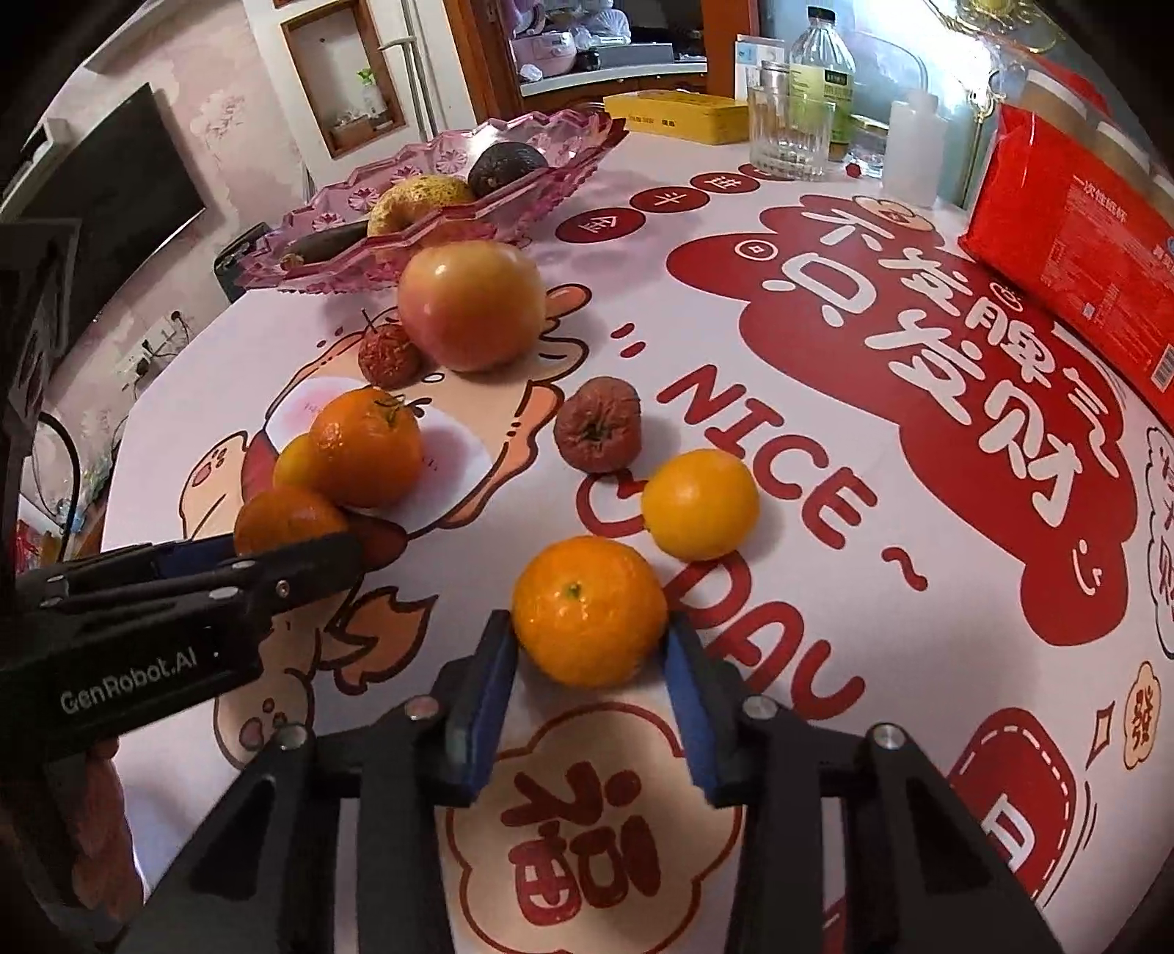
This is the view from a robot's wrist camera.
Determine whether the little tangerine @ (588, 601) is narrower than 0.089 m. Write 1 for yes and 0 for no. 1
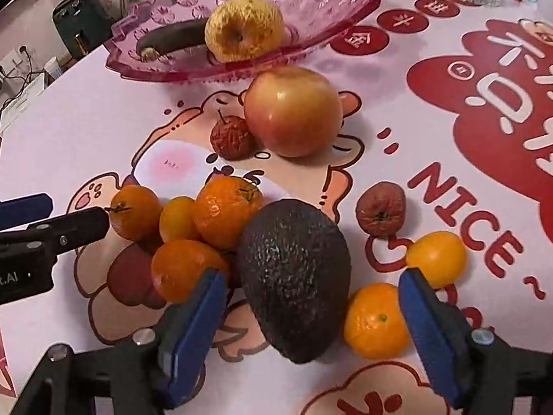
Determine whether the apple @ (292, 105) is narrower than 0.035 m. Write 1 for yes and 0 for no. 0
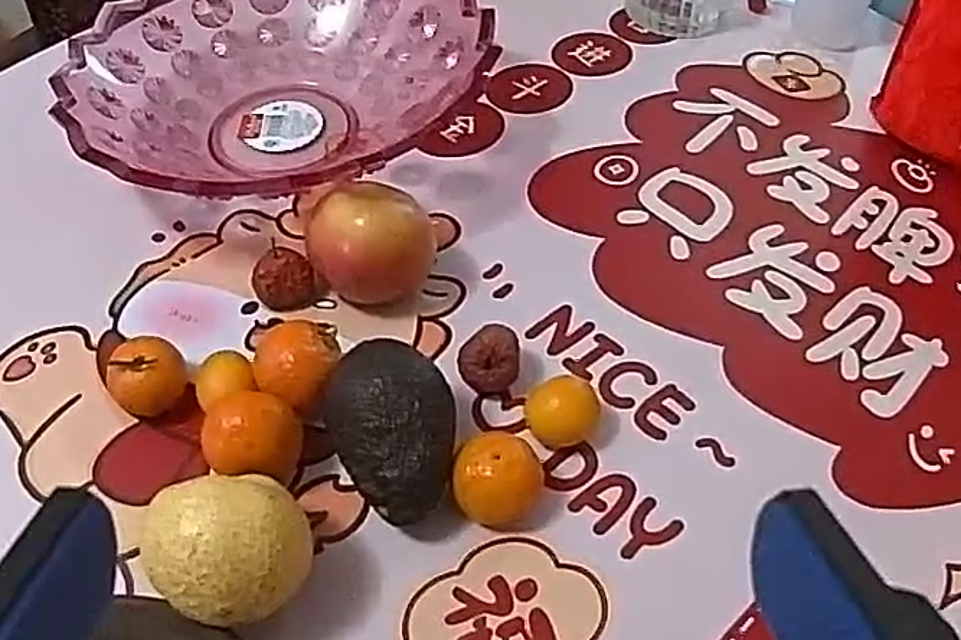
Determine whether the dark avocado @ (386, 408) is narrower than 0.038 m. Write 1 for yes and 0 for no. 0
